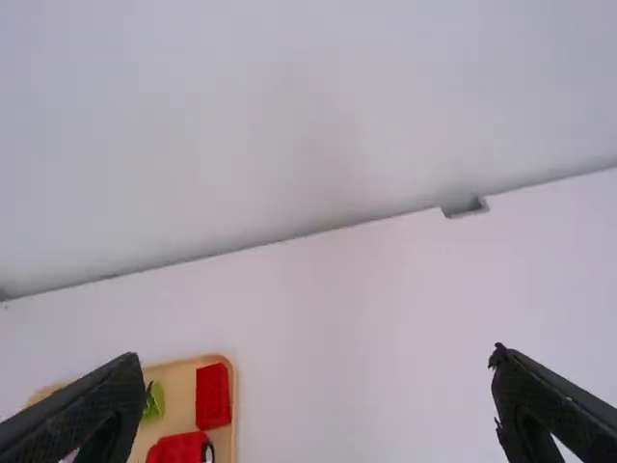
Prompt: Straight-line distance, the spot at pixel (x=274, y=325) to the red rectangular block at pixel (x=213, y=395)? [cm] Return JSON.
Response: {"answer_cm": 11.3}

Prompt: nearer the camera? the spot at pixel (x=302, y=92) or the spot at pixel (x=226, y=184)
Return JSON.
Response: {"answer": "spot at pixel (x=302, y=92)"}

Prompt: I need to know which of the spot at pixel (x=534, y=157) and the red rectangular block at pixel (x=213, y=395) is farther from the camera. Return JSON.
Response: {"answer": "spot at pixel (x=534, y=157)"}

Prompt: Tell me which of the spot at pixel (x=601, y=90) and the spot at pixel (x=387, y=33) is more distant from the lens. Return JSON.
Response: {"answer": "spot at pixel (x=601, y=90)"}

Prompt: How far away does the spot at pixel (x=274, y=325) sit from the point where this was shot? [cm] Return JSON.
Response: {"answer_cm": 48.4}

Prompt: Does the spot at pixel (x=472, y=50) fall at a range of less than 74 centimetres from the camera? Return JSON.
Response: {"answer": true}

